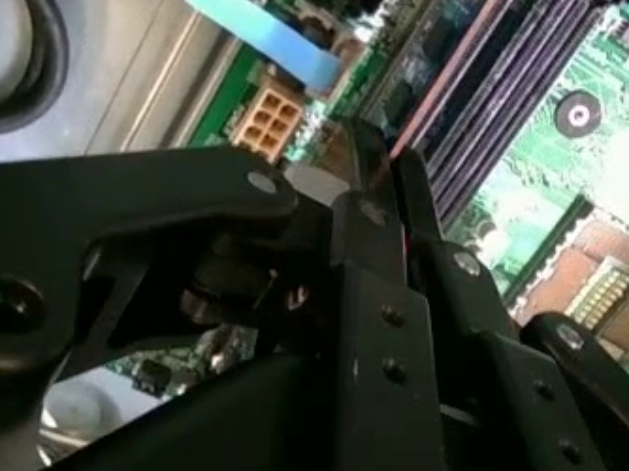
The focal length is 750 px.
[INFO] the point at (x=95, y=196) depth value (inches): 3.5
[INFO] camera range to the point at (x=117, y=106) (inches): 7.5
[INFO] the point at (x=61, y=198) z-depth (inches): 3.4
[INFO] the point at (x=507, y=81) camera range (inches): 6.8
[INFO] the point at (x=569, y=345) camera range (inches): 4.5
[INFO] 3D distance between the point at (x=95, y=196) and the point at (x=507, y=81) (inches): 4.5
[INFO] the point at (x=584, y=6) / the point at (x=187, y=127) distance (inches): 3.9
